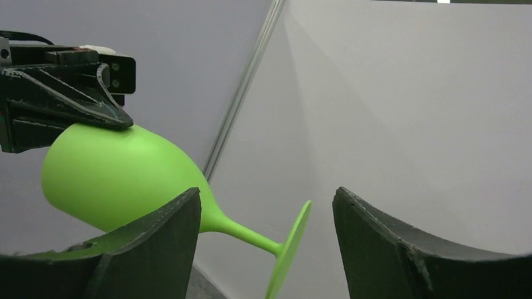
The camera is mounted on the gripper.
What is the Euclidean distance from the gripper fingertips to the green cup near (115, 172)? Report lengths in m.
0.098 meters.
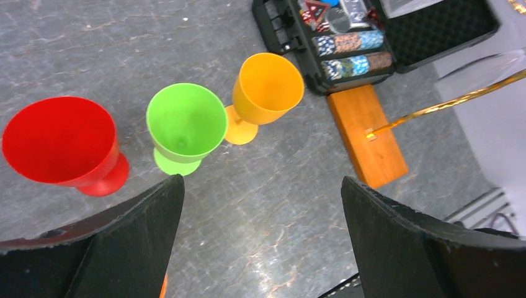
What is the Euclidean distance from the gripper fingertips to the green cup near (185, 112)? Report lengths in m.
0.231 meters.
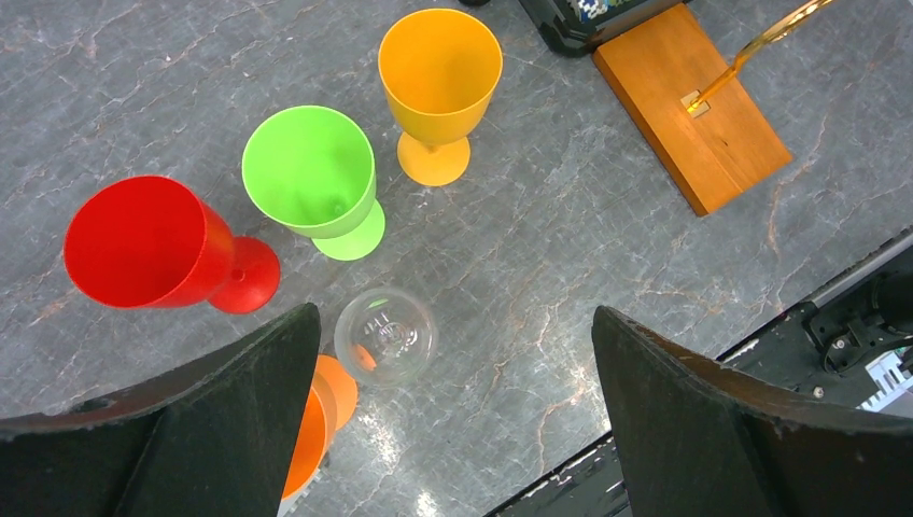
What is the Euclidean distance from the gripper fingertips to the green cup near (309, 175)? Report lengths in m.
0.272 meters.
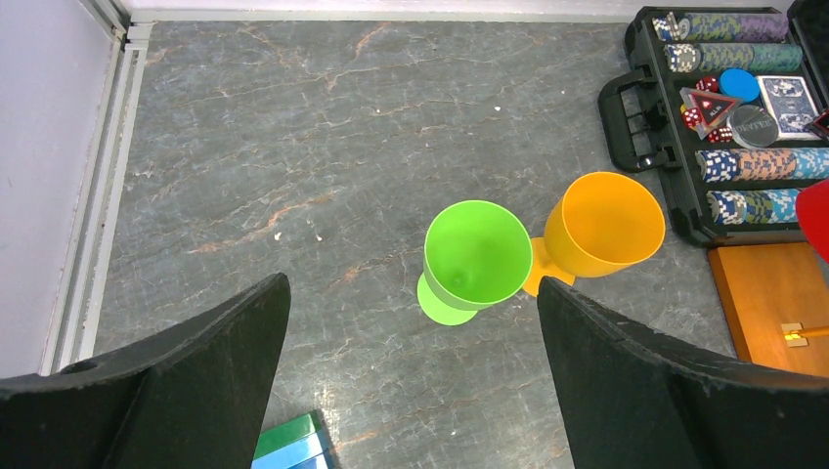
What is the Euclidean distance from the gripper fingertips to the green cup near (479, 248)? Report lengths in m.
0.251 meters.
